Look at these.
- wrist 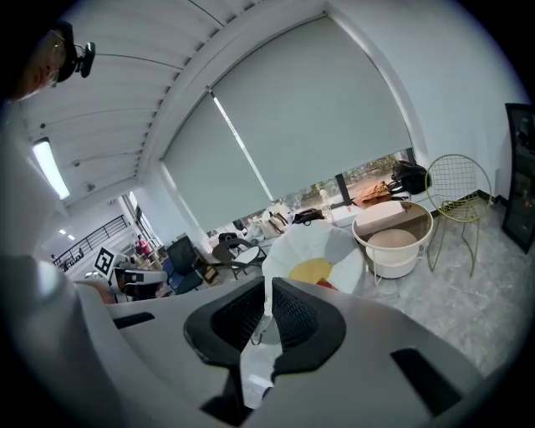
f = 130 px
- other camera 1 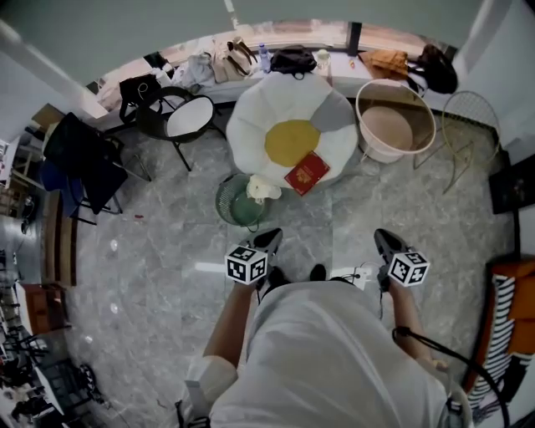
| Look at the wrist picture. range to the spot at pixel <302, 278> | 39.9 in |
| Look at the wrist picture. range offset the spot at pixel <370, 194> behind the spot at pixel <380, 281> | 12.7 in |
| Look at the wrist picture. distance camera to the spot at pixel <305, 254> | 45.9 in |
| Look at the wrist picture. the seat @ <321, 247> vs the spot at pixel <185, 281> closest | The seat @ <321, 247> |
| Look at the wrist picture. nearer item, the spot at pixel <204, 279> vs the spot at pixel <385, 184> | The spot at pixel <385, 184> |
